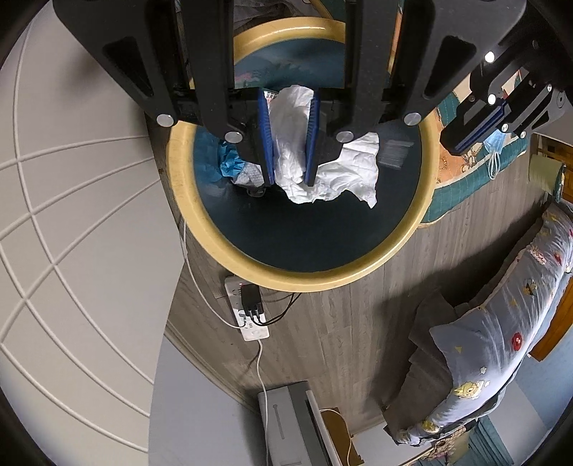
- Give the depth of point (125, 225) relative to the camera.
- Around 222 millimeters.
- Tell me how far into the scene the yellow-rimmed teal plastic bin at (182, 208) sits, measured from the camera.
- It's roughly 158 millimeters from the lens.
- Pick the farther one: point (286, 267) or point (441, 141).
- Looks like point (286, 267).
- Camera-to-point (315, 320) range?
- I'd estimate 634 millimeters.
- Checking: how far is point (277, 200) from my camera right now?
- Around 362 millimeters.
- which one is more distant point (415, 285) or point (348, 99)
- Point (415, 285) is further.
